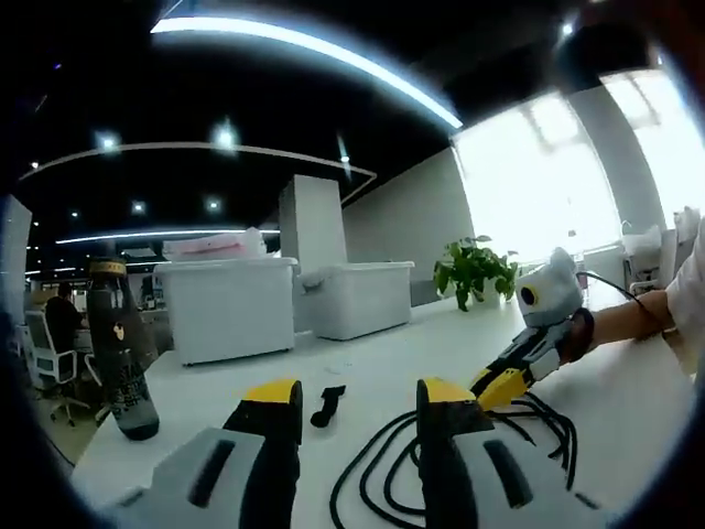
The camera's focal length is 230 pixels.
> Point column 299, row 249 is it farther from camera than point column 239, row 411? Yes or no?
Yes.
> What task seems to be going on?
Someone seems to be using hand-worn grippers to handle a black cable on a white table.
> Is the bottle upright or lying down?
Standing upright
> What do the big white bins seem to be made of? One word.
Plastic
> How far back from the lens is the strap @ column 326, row 405 in feet? Number only.
1
> Measure how far the strap @ column 326, row 405 and point column 299, row 249 are from each other. (Unit: feet) Number only.
9
